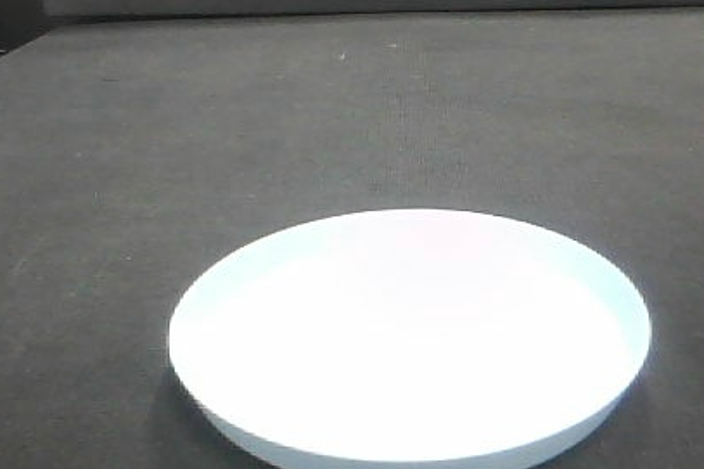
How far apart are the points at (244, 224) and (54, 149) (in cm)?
21.5
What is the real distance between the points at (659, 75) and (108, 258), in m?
0.49
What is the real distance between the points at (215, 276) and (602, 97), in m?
0.41
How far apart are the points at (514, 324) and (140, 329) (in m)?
0.16
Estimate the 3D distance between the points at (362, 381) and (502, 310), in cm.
7.7
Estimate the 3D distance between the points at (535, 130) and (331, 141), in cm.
14.5
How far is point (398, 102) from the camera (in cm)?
67.2
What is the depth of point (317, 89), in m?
0.72
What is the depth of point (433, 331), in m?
0.35
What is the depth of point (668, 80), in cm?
71.3
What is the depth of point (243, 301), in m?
0.37
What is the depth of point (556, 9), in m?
0.99
